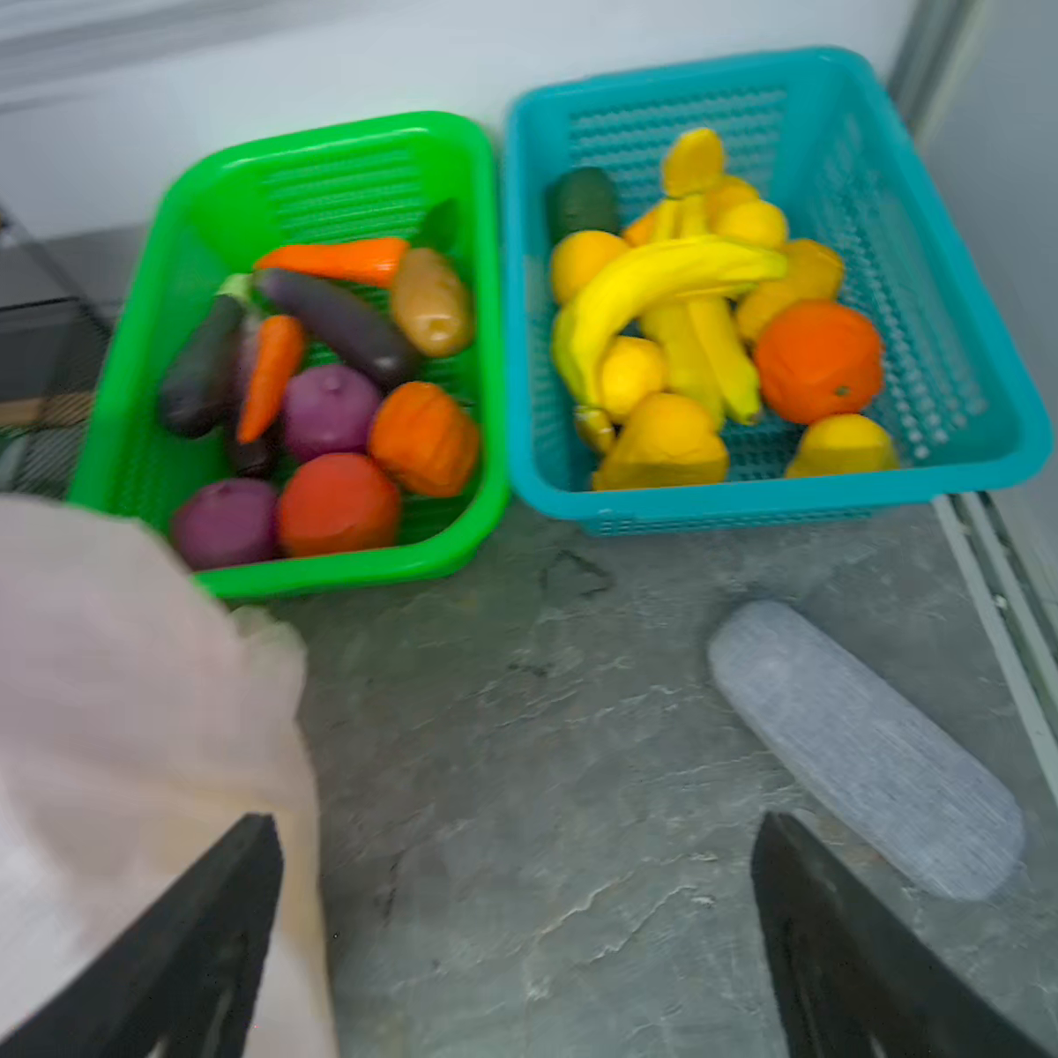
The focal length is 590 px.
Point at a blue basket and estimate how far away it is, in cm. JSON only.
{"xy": [801, 115], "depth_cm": 44.4}
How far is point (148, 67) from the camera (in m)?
0.430
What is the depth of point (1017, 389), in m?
0.291
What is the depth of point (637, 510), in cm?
29.0
